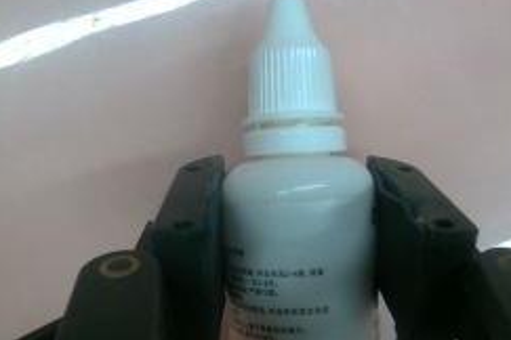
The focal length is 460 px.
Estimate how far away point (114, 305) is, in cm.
6.5
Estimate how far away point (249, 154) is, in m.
0.08
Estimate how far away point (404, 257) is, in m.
0.08
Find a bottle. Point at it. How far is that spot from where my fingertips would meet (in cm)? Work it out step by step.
Where the fingertips would meet: pixel (291, 205), depth ≈ 10.8 cm
Bottle: pixel (303, 324), depth ≈ 7.9 cm
Forward = object depth - fingertip depth = 7.9 - 10.8 = -2.9 cm
Right of the fingertips ≈ 0.1 cm
Down from the fingertips ≈ 2.2 cm
Distance = √(forward² + right² + down²) = √((-2.9)² + 0.1² + 2.2²) = 3.6 cm
